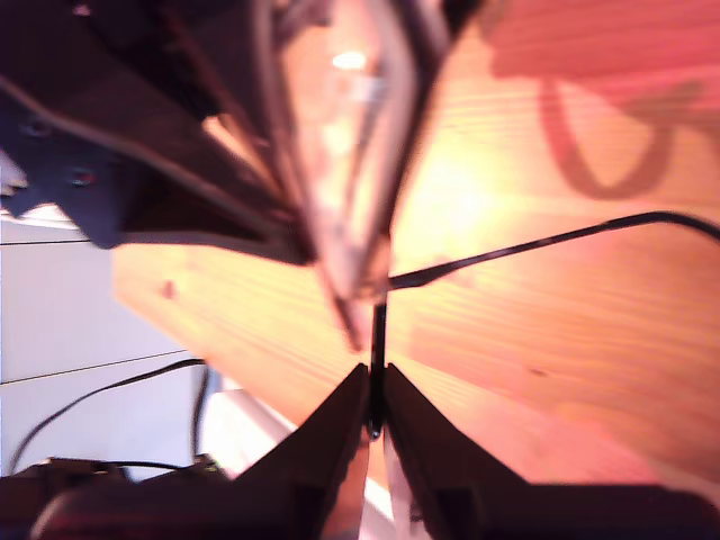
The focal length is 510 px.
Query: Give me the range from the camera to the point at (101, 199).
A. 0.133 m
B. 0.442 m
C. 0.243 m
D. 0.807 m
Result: A.
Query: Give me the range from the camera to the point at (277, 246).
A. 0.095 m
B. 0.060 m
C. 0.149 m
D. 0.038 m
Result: A.
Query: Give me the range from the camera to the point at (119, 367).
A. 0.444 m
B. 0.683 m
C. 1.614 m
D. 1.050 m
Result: C.
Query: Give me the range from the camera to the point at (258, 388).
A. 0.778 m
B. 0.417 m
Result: B.
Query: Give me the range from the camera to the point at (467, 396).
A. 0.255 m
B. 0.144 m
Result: A.
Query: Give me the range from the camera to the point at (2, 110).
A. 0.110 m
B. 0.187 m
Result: A.
